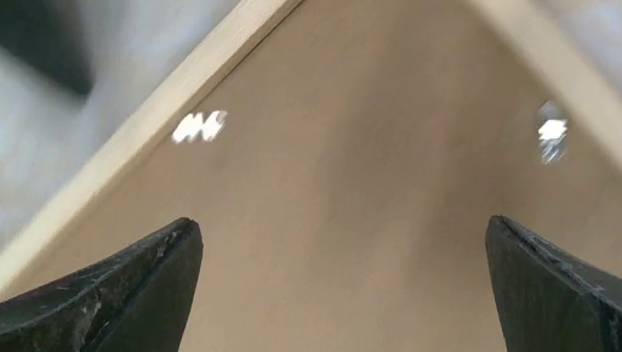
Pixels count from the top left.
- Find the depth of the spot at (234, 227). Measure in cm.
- ~25.1 centimetres.
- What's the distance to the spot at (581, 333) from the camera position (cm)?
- ~8.7 centimetres.
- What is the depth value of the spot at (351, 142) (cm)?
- ~22.9 centimetres.
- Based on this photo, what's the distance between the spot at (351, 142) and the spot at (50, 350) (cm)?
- ~16.4 centimetres.
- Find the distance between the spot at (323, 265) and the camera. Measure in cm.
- ~23.9 centimetres.
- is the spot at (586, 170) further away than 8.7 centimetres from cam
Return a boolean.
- True
